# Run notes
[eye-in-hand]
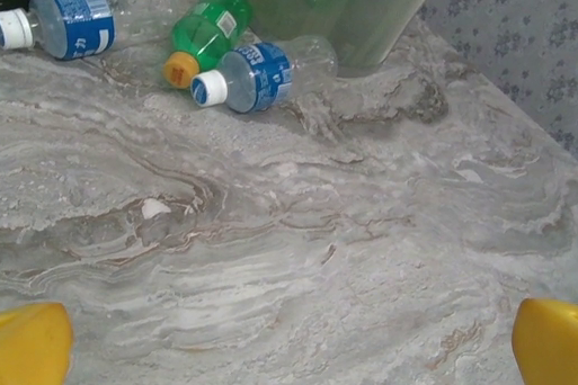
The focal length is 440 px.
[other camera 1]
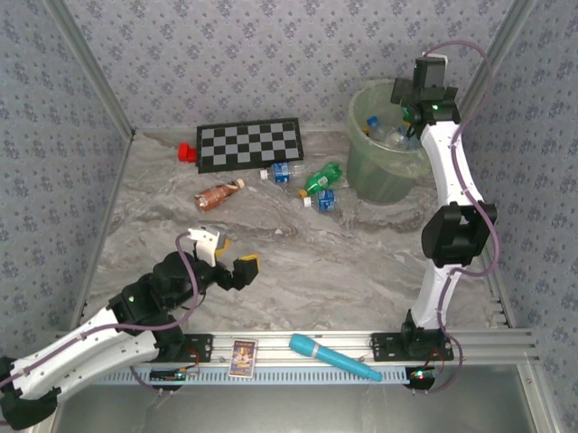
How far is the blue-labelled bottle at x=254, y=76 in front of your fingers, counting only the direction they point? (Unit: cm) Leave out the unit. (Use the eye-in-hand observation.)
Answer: 33.0
